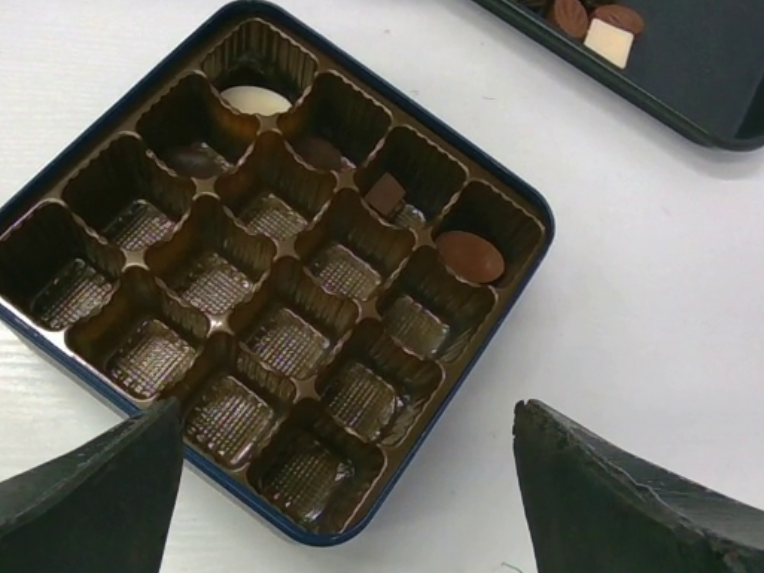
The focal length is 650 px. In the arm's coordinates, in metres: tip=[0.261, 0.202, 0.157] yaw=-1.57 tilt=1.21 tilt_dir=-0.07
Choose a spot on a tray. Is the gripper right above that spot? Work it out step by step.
Tray: at (236, 322)
Spot straight below the gripper: (286, 476)
Gap right in the picture ≈ -0.026 m
Gap up in the picture ≈ 0.061 m
Picture right, in the arm's axes = (cos(yaw), sin(yaw)) = (cos(-1.57), sin(-1.57)) = (0.001, -1.000)
Picture up, in the arm's axes = (-sin(yaw), cos(yaw)) = (1.000, 0.001)
Move = gap right * picture right + gap up * picture up = -0.026 * (0.001, -1.000) + 0.061 * (1.000, 0.001) = (0.061, 0.026) m
Goal = tip + move = (0.261, 0.202) + (0.061, 0.026) = (0.322, 0.228) m
Length of the move = sqrt(0.061^2 + 0.026^2) = 0.066 m
Lined up (within 0.02 m)? 0.066 >= 0.02, so no
